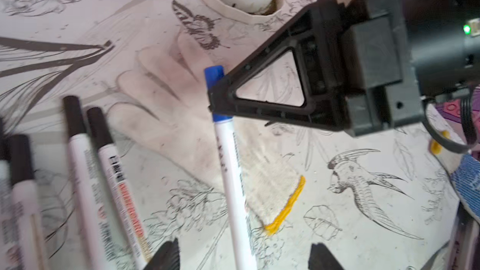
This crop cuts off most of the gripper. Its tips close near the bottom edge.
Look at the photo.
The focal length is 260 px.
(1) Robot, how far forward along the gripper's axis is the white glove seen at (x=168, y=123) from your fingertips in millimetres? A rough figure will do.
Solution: approx. 156 mm
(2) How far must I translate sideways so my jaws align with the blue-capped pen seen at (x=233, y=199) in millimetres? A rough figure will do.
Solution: left: 7 mm
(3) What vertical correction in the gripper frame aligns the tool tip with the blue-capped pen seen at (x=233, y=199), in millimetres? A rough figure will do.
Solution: down: 27 mm
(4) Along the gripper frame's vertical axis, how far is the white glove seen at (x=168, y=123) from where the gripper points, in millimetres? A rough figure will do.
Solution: down: 35 mm
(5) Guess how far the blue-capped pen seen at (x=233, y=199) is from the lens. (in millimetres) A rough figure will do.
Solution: approx. 156 mm
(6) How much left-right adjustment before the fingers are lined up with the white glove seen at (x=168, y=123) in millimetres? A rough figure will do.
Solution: left: 74 mm
